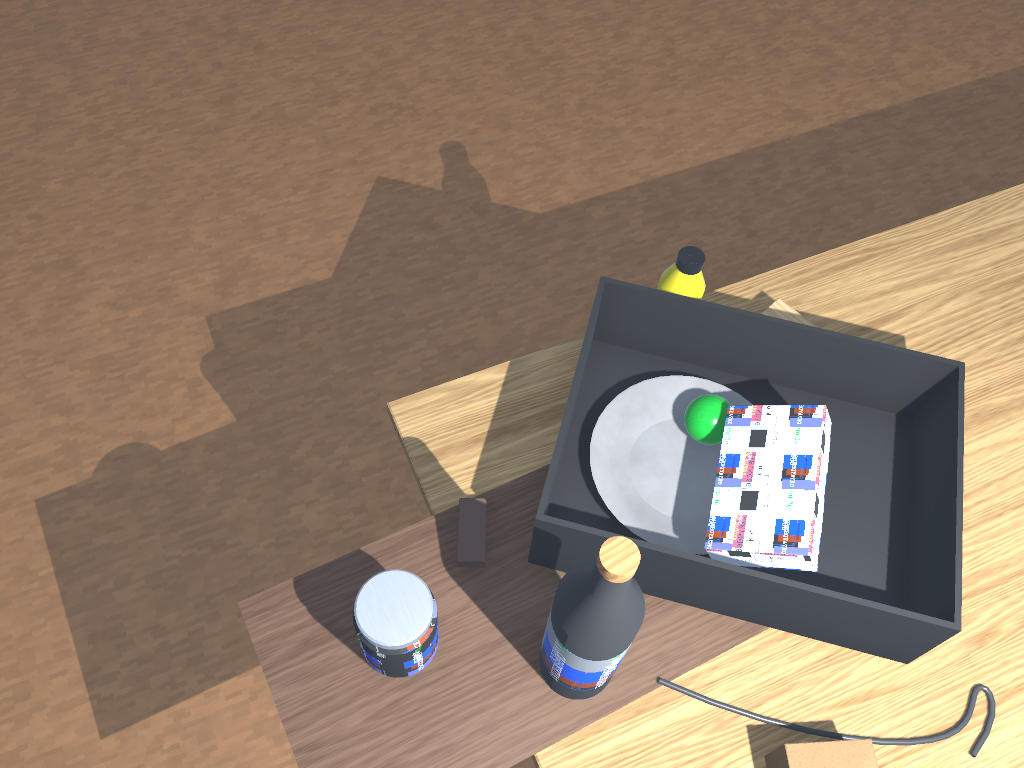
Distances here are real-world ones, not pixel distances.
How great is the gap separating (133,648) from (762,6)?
2.364 meters

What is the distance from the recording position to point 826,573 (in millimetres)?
995

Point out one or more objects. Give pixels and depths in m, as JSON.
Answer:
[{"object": "block", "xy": [471, 532], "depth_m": 0.983}, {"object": "box", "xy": [770, 487], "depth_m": 0.935}]

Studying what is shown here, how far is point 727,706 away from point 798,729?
71 millimetres

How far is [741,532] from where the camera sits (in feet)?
3.021

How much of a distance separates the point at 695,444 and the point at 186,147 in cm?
177.0

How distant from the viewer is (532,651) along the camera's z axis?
3.088 feet

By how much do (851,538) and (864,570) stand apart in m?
0.037

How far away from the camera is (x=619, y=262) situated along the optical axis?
222.1 centimetres

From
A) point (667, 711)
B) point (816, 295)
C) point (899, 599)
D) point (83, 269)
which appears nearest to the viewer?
point (667, 711)

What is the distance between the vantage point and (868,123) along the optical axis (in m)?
2.501

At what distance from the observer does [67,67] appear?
2.469m

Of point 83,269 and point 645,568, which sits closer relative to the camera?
point 645,568

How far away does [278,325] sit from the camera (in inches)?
82.11

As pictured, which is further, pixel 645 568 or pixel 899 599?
pixel 899 599

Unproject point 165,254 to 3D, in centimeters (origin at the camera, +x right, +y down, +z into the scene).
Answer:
(-80.6, -30.1, 217.1)

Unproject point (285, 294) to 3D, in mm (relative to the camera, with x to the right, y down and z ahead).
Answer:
(-516, -204, 2129)

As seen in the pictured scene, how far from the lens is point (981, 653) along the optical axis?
96.2 cm
